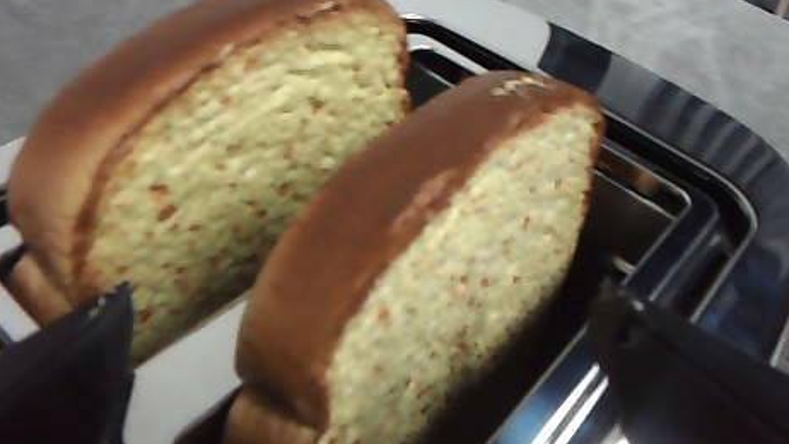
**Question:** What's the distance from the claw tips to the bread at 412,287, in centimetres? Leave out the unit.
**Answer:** 1.1

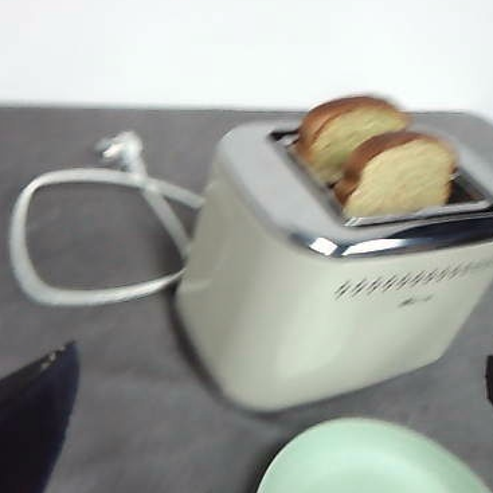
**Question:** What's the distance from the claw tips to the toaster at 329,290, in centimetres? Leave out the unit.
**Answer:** 27.0

